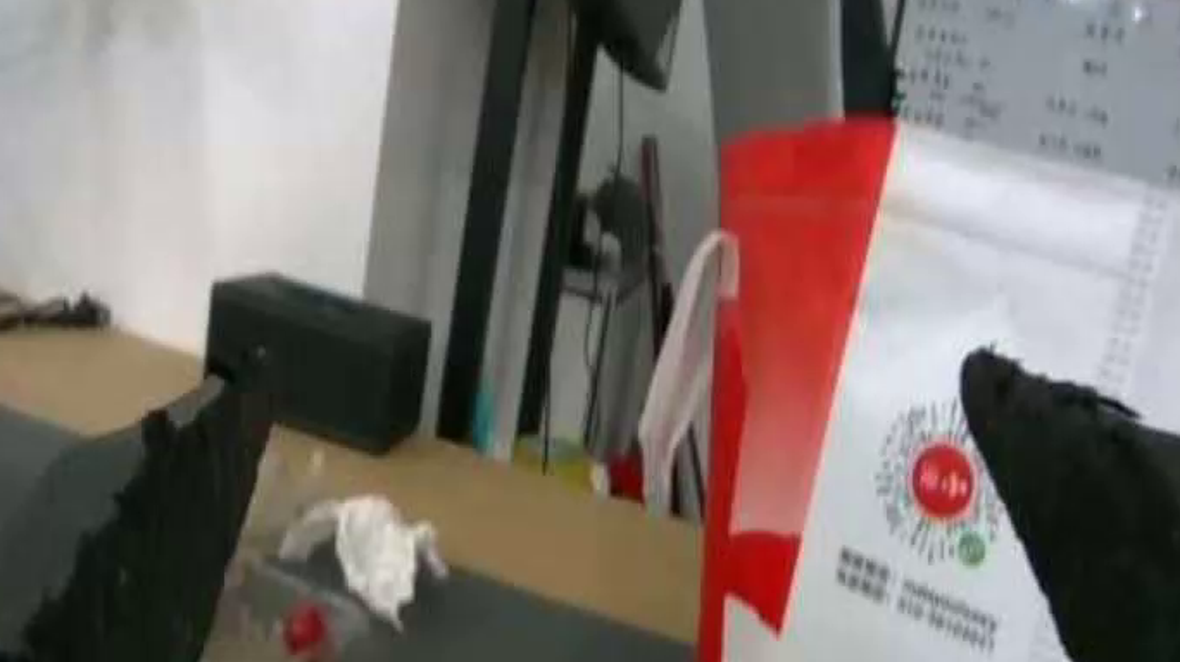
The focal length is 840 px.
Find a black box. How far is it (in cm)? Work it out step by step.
Position in the image: (345, 359)
Endpoints: (209, 328), (421, 394)
Size in the image = √((421 - 209)² + (394 - 328)²) = 222 px
Real size ≈ 22.1 cm
Distance = focal length × real size / size in the image = 840 × 22.1 / 222 = 83.6 cm
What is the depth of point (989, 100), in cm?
268.3
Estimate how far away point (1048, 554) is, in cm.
10.4
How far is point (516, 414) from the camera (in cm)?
160.8
